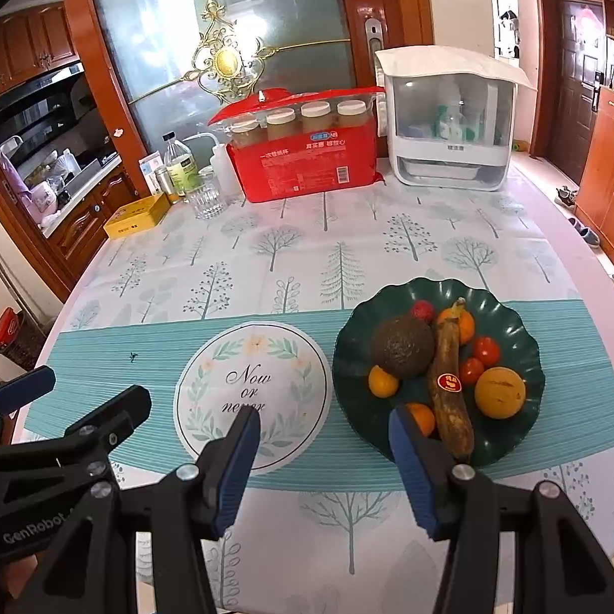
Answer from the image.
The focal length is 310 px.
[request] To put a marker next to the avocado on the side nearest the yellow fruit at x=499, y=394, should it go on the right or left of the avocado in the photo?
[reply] right
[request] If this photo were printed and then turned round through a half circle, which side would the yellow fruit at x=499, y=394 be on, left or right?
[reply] left
